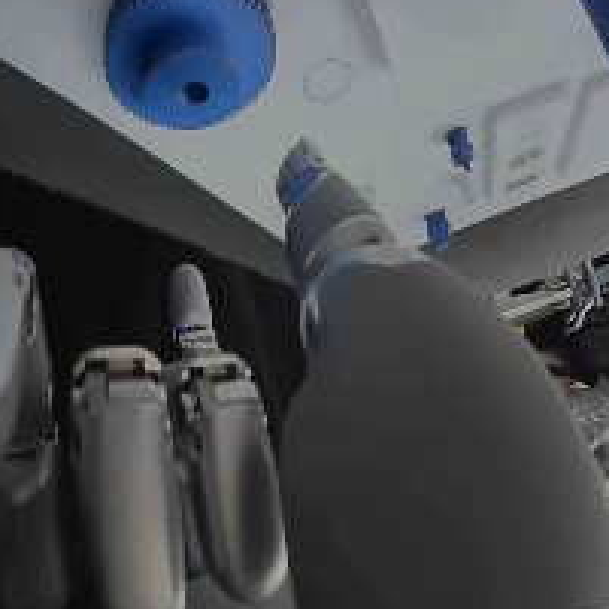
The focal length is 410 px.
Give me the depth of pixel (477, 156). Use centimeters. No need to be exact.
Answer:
Its depth is about 25 centimeters.
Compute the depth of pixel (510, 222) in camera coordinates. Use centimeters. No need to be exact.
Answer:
Roughly 40 centimeters.
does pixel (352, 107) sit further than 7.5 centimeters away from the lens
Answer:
Yes.
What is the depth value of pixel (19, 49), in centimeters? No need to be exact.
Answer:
Maybe 11 centimeters.
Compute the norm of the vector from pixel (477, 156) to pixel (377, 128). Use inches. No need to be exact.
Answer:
About 3 inches.
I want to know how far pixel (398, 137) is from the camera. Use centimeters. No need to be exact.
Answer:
I'd say 22 centimeters.
